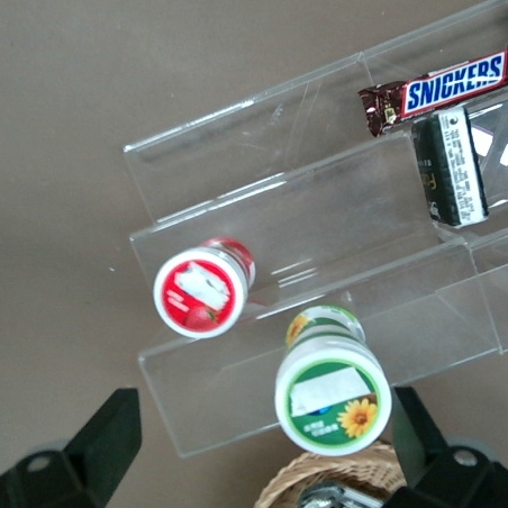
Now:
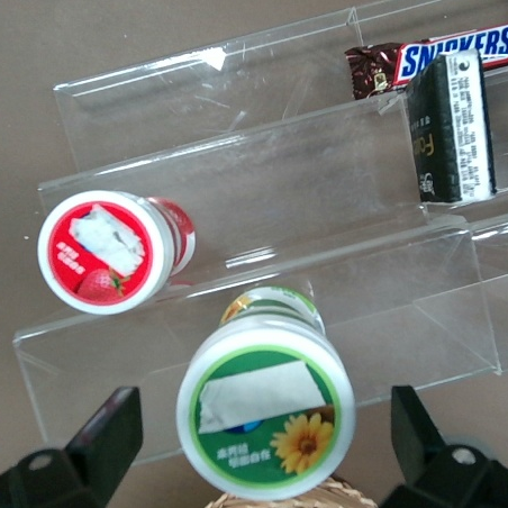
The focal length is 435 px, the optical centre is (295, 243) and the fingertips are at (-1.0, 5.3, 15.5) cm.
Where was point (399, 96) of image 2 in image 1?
[406, 134]
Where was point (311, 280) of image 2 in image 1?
[349, 291]
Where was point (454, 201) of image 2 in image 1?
[455, 225]
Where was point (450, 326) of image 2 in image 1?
[459, 321]
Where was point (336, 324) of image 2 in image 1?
[372, 327]
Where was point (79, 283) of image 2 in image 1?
[185, 318]
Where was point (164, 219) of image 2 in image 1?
[237, 263]
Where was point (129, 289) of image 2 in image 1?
[221, 319]
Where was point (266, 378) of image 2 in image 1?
[330, 379]
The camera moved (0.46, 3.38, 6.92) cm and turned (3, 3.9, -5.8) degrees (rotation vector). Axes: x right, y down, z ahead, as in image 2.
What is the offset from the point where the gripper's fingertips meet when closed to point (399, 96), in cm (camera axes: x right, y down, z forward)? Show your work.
Same point in image 1: (406, 134)
Lens distortion: small
Without the rotation = (406, 134) rotated by (-3, -3.9, 5.8) degrees = (383, 169)
Disparity in y = 169 − 96 = 73 px
Pixels from centre = 169 − 243 = -74 px
Depth = (focal length × move down − pixels from centre × move ahead) ÷ disparity = (435 × 3.38 − (-74) × 6.92) ÷ 73 = (1470.3 − (-512.08)) ÷ 73 = 1982.38 ÷ 73 = 27.2 cm
Right of the camera = (x − centre x) × depth ÷ focal length = (399 − 295) × 27.2 ÷ 435 = 6.5 cm
Down from the camera = (y − centre y) × depth ÷ focal length = (96 − 243) × 27.2 ÷ 435 = -9.2 cm
From the fingertips = (right, down, depth) − fingertips = (6.5, -9.2, 27.2) − (-1.0, 5.3, 15.5) = (7.5, -14.5, 11.7) cm
Would the fingertips close on that exact spot? no
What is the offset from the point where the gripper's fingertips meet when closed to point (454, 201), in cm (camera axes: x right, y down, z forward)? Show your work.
Same point in image 1: (455, 225)
Lens distortion: small
Without the rotation = (455, 225) rotated by (-3, -3.9, 5.8) degrees = (422, 262)
Disparity in y = 262 − 201 = 61 px
Pixels from centre = 262 − 243 = 19 px
Depth = (focal length × move down − pixels from centre × move ahead) ÷ disparity = (435 × 3.38 − 19 × 6.92) ÷ 61 = (1470.3 − 131.48) ÷ 61 = 1338.82 ÷ 61 = 21.9 cm
Right of the camera = (x − centre x) × depth ÷ focal length = (454 − 295) × 21.9 ÷ 435 = 8.0 cm
Down from the camera = (y − centre y) × depth ÷ focal length = (201 − 243) × 21.9 ÷ 435 = -2.1 cm
From the fingertips = (right, down, depth) − fingertips = (8.0, -2.1, 21.9) − (-1.0, 5.3, 15.5) = (9.0, -7.4, 6.4) cm
Would the fingertips close on that exact spot? no
